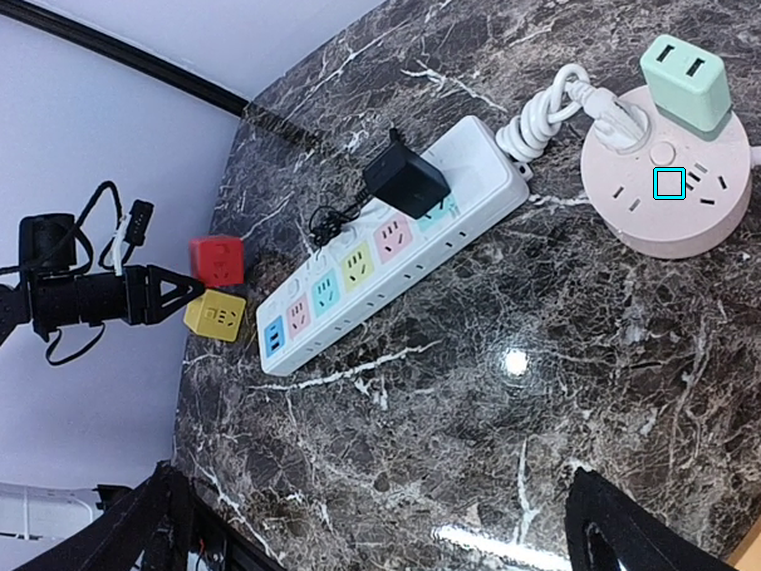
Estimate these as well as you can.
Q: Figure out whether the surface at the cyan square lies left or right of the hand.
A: Right
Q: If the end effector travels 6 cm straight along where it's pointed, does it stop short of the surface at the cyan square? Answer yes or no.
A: Yes
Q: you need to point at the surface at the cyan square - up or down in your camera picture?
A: Up
